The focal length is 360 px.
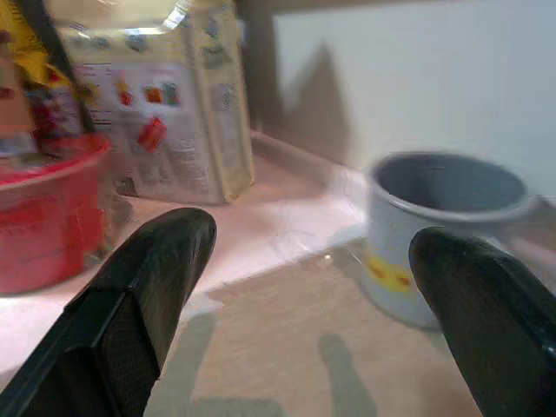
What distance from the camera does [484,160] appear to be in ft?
0.692

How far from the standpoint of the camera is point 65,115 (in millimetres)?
324

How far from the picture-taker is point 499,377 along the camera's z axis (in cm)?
6.8

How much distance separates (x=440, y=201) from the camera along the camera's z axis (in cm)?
23.0

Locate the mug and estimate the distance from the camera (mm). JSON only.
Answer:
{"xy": [393, 239], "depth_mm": 188}

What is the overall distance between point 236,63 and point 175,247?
0.915ft

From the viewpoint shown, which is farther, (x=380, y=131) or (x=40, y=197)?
(x=380, y=131)

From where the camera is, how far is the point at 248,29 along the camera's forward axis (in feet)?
1.393

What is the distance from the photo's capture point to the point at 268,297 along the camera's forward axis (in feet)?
0.751

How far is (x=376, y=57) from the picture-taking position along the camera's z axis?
278 millimetres

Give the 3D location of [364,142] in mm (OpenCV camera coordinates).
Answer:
(73, -59, 314)

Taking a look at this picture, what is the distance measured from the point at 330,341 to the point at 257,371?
43 millimetres

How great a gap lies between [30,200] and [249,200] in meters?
0.187

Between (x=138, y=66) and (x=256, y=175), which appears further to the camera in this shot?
(x=256, y=175)

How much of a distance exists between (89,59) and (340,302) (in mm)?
278

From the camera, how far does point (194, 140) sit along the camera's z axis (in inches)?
12.11

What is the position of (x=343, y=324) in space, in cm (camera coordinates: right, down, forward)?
(3.6, 6.7, 20.6)

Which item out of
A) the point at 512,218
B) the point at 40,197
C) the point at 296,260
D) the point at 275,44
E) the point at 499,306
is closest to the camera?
the point at 499,306
